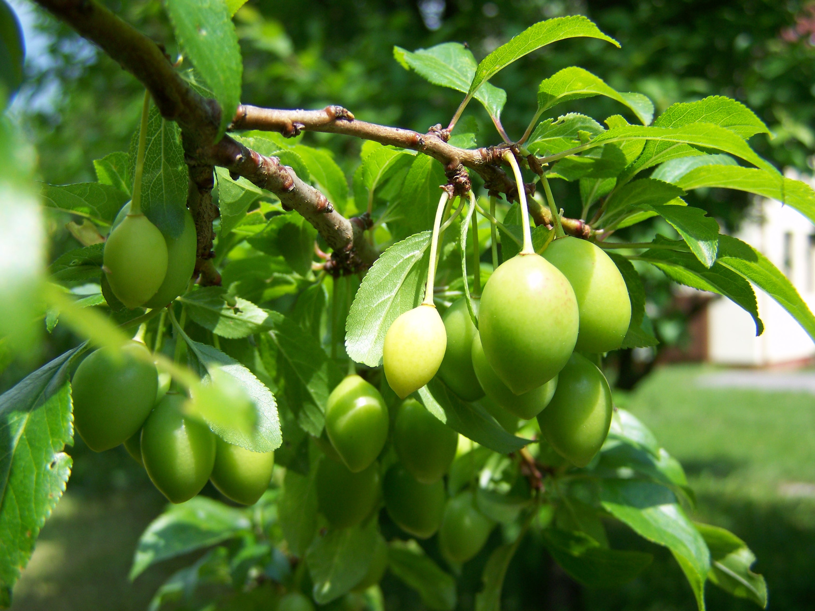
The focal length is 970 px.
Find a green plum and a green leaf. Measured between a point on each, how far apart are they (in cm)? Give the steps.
Green plum: pixel (527, 321), depth ≈ 19.0 cm
Green leaf: pixel (534, 43), depth ≈ 22.4 cm
Difference in the image plane ≈ 6.4 cm
Depth difference = 22.4 - 19.0 = 3.4 cm
Straight-line distance = √(difference in the image plane² + depth difference²) = √(6.4² + 3.4²) = 7.2 cm
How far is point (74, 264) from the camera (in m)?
0.224
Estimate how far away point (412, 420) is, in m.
0.250
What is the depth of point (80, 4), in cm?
17.0
